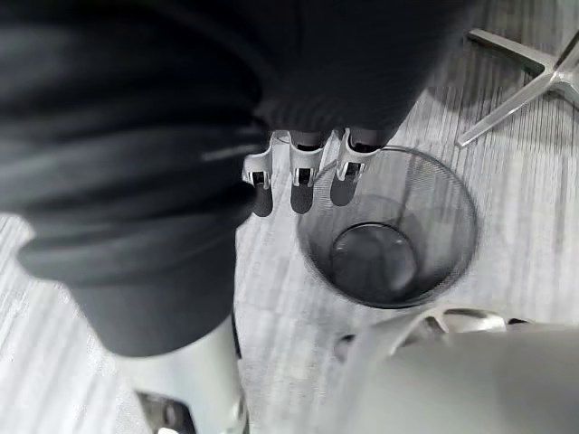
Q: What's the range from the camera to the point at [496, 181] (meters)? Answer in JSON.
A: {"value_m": 0.566}
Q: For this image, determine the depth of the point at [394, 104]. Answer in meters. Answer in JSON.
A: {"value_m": 0.074}
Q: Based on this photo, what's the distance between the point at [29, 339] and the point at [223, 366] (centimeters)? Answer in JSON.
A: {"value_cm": 102.4}
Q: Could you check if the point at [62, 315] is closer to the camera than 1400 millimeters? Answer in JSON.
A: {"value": true}
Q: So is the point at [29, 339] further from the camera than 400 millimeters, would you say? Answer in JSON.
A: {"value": true}
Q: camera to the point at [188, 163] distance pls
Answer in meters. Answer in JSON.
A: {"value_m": 0.052}
